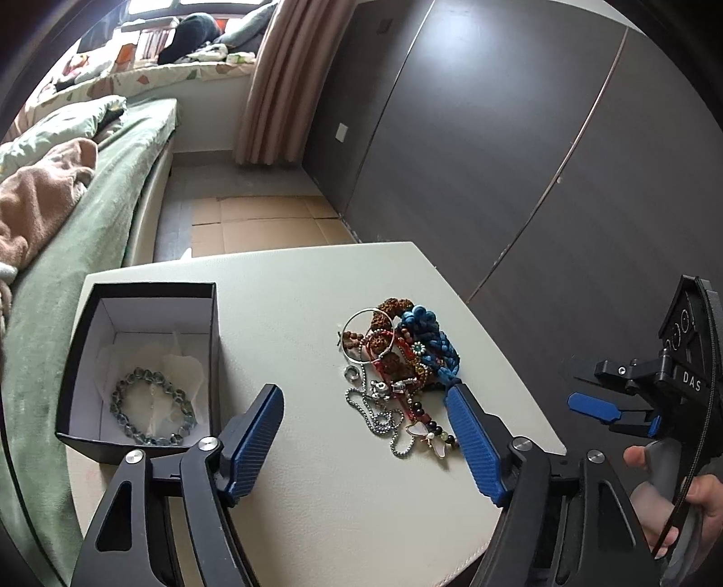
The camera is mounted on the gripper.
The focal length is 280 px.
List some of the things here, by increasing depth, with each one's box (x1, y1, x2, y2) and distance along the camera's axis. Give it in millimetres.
silver bead chain: [345, 365, 414, 458]; 209 mm
blue braided bracelet: [396, 305, 460, 385]; 257 mm

